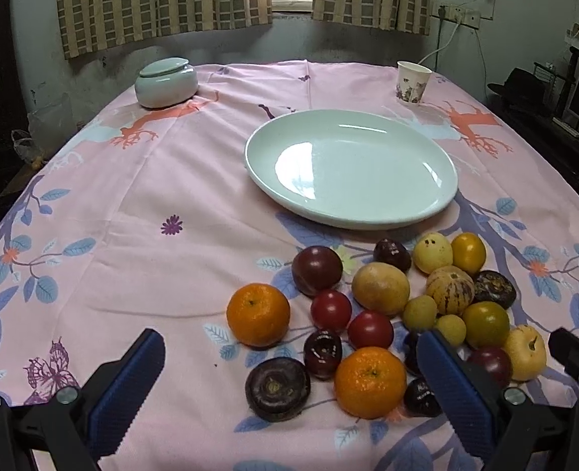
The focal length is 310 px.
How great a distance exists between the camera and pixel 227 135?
1.439 ft

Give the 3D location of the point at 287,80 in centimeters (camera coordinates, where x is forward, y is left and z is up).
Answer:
(63.8, 0.5, 35.1)

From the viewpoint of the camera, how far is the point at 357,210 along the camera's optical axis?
1.035 feet

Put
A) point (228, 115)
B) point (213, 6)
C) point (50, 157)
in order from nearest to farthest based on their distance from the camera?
point (228, 115) → point (213, 6) → point (50, 157)

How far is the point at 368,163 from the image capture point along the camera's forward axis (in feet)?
1.254

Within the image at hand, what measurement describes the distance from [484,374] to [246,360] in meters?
0.167

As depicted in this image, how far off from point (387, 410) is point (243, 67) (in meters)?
0.806

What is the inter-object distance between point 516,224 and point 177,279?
0.384 m

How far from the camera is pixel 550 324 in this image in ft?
0.677

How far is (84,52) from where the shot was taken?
95.0cm

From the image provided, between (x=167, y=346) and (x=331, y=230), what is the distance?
0.180 meters

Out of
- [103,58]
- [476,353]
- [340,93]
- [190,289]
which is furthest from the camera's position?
[103,58]

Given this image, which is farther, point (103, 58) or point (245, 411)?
point (103, 58)

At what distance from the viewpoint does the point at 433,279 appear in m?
0.224

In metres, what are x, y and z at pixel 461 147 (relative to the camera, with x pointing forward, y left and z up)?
(0.434, -0.279, 0.145)

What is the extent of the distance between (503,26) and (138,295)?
5.589 ft

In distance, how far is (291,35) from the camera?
42.32 inches

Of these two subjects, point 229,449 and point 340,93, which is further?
point 340,93

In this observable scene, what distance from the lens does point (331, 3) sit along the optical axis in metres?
0.904

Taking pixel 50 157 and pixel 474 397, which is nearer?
pixel 474 397

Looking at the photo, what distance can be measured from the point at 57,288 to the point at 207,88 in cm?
52.4

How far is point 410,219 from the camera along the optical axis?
0.265 m

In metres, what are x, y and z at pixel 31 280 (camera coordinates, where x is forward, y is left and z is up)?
(0.241, 0.274, -0.045)
